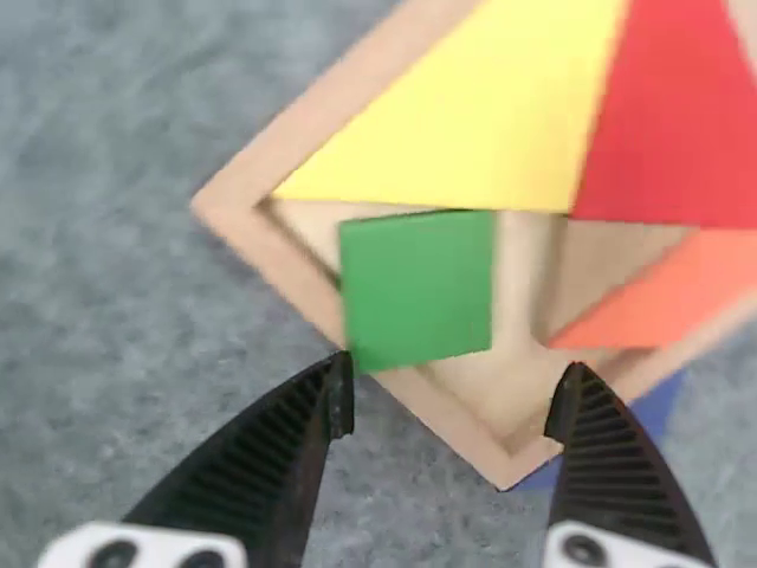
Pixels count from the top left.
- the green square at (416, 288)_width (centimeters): 3.7
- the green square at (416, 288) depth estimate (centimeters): 13.0
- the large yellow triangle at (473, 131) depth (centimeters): 11.7
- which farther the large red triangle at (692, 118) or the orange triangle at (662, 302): orange triangle
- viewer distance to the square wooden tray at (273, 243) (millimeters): 124
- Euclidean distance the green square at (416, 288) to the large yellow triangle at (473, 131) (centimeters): 3.8
